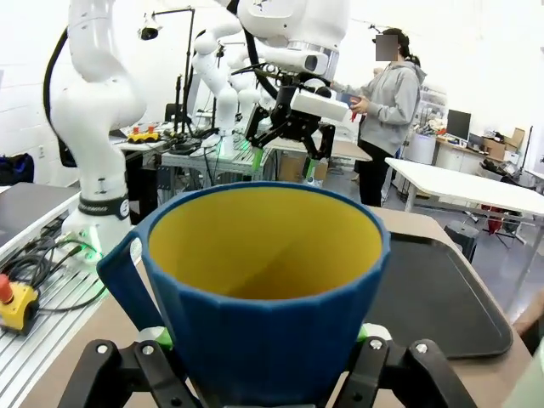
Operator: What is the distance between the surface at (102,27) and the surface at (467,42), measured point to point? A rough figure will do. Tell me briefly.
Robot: About 4840 millimetres.
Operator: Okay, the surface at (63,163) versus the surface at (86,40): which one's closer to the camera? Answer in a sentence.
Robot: That's the surface at (86,40).
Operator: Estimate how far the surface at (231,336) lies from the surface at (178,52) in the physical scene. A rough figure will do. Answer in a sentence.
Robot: That's roughly 4327 millimetres.
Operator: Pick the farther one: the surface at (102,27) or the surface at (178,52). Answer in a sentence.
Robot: The surface at (178,52) is the more distant one.
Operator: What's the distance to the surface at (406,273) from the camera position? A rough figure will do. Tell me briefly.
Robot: About 487 millimetres from the camera.
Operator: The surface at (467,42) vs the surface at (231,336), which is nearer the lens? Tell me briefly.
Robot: Closer: the surface at (231,336)
